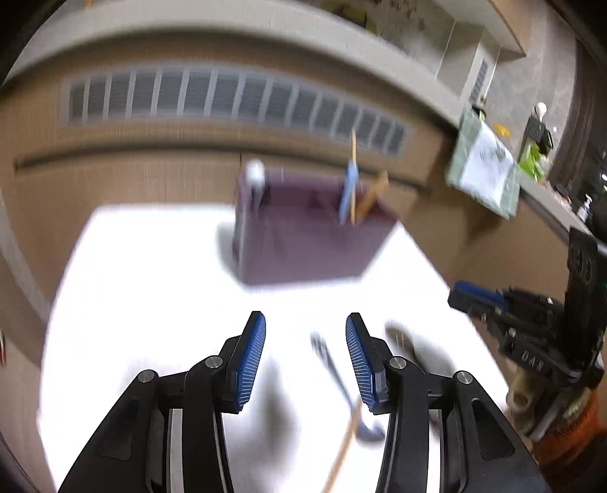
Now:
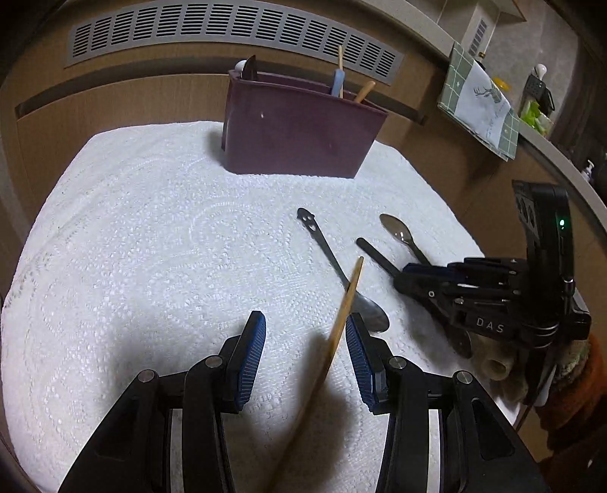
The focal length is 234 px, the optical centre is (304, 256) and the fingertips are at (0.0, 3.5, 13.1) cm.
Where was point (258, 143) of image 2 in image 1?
[272, 256]
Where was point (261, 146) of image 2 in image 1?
[274, 258]
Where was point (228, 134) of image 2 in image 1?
[243, 250]
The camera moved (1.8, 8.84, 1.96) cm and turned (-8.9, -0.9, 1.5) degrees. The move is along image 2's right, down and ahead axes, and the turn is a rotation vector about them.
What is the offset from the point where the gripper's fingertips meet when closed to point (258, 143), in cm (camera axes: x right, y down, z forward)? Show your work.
Same point in image 1: (272, 256)
Lens distortion: too large to triangulate
Depth by eye: about 21.9 cm
Right of the camera: about -4.7 cm
Down from the camera: about -11.7 cm
Offset = (right, down, depth) - fingertips = (-4.7, -11.7, 21.9) - (0.0, 3.5, 13.1) = (-4.7, -15.2, 8.8) cm
Would closing now pinch that exact spot? no
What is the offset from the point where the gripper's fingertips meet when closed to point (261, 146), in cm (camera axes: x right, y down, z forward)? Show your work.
Same point in image 1: (274, 258)
Lens distortion: too large to triangulate
Depth by eye: about 22.3 cm
Right of the camera: about -4.5 cm
Down from the camera: about -11.5 cm
Offset = (right, down, depth) - fingertips = (-4.5, -11.5, 22.3) - (0.0, 3.5, 13.1) = (-4.5, -15.0, 9.2) cm
Would closing now pinch that exact spot? no
